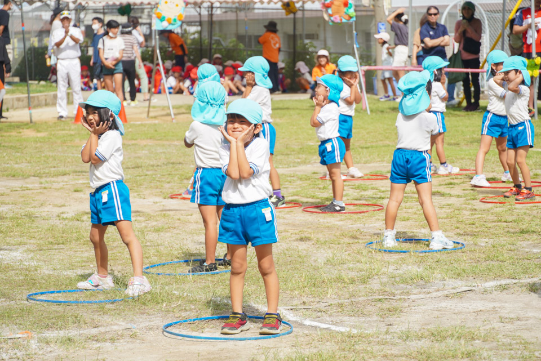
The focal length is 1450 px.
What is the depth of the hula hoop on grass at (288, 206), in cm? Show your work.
Edges: (274, 207), (302, 204)
Real span ≈ 33.2 cm
Apparent span = √((302 - 274)² + (207 - 204)²) = 28 px
Distance = focal length × real span / apparent span = 1450 × 33.2 / 28 = 1719.3 cm
